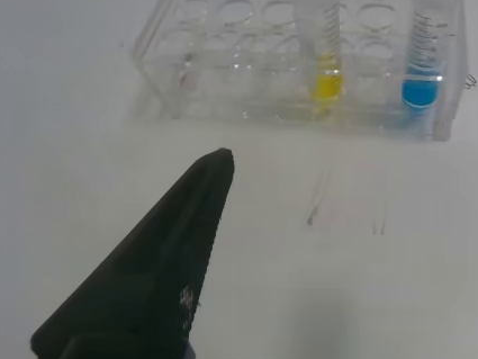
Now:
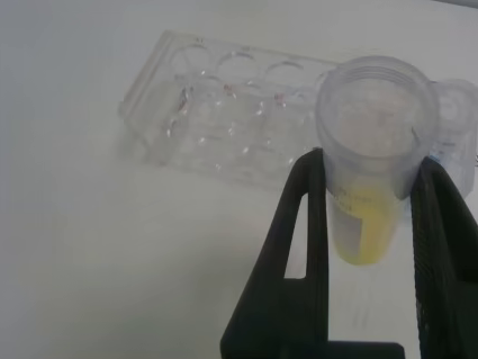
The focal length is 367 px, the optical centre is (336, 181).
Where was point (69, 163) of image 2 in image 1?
[88, 125]
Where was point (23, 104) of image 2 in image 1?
[41, 81]
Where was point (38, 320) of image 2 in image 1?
[72, 258]
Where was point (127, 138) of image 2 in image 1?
[141, 98]
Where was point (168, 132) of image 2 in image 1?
[178, 88]
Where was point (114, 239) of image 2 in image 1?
[136, 182]
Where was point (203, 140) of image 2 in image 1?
[211, 90]
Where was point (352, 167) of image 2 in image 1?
moved
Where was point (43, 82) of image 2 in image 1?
[58, 62]
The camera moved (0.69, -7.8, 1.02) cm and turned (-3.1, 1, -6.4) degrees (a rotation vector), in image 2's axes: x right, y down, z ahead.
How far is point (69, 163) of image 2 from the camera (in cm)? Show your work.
In image 1: (88, 125)
Lens distortion: small
Without the rotation = (88, 125) rotated by (3.1, -1, 6.4) degrees = (85, 75)
Parallax in y = 75 - 163 = -88 px
Pixels from centre = 75 - 181 = -106 px
Depth = (focal length * move down - pixels from centre * move ahead) / parallax = (367 * (-7.8) - (-106) * 1.02) / (-88) = (-2862.6 - (-108.12)) / (-88) = -2754.48 / (-88) = 31.3 cm
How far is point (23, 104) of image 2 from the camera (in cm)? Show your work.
In image 1: (41, 81)
Lens distortion: too large to triangulate
Depth: about 33.4 cm
